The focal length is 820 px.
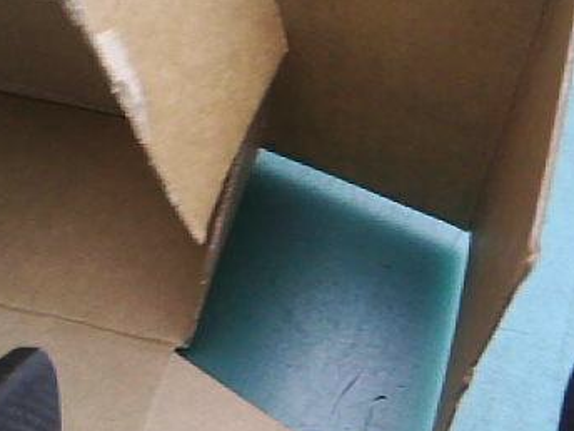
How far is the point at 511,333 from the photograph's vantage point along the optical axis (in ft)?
1.111

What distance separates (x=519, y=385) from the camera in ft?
1.079

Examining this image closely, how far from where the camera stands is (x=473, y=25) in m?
0.242

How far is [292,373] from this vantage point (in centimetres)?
33.3

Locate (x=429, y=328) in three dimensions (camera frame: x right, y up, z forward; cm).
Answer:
(5.9, -4.6, 34.1)

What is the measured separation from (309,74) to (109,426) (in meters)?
0.152

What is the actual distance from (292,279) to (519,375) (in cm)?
10.0

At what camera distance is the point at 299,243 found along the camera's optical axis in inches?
14.16

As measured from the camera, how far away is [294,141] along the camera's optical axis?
1.123ft

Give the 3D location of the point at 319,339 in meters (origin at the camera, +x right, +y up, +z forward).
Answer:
(0.013, -0.051, 0.340)

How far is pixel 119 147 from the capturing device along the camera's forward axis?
0.352 meters

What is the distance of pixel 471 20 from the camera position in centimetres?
24.1

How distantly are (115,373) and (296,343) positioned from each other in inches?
2.85

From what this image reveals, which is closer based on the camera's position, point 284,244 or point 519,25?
point 519,25

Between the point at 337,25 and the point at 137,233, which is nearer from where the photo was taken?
the point at 337,25

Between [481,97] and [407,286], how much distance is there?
0.108 meters

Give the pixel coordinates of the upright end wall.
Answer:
(519, 166)

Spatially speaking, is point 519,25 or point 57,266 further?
point 57,266
